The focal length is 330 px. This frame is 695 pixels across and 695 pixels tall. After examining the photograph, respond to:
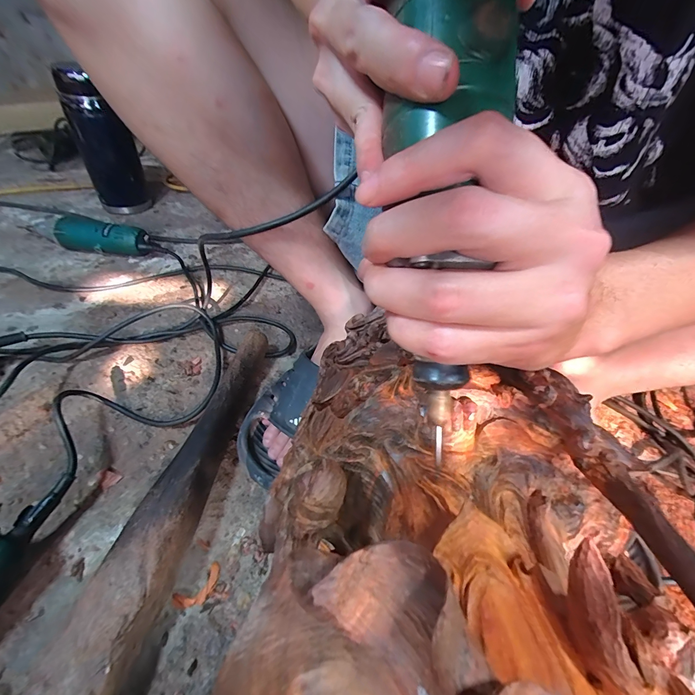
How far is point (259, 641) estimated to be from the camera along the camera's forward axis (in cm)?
10.8

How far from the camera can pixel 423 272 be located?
0.12 m

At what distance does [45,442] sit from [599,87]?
53.3 centimetres

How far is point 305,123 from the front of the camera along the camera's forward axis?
27.8 centimetres

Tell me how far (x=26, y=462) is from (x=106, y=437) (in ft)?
0.22

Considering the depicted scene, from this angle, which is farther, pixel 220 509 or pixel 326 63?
pixel 220 509

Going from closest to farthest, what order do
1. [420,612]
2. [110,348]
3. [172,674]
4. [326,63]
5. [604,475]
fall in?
[420,612] < [604,475] < [326,63] < [172,674] < [110,348]

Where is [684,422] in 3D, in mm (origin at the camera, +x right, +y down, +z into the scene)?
(432, 96, 428)

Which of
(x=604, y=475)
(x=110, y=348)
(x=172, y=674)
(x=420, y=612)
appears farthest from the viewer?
(x=110, y=348)

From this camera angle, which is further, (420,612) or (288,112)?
(288,112)

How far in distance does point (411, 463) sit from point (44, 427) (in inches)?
16.12

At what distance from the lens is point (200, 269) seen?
1.961 feet

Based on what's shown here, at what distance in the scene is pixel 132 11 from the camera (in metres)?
0.20

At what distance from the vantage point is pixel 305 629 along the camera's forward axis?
10.8cm

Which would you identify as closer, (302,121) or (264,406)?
(302,121)

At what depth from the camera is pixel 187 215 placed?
0.77 metres

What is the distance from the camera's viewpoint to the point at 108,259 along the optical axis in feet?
1.96

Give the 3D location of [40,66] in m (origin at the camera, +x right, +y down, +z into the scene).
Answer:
(-1.451, -1.330, 1.582)

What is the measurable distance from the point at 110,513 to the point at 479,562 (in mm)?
342

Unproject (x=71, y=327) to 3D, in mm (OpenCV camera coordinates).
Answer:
(-381, -28, 462)

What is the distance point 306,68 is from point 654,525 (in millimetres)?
344

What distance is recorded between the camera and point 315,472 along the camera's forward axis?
0.509 ft

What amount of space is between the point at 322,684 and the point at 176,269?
629 mm
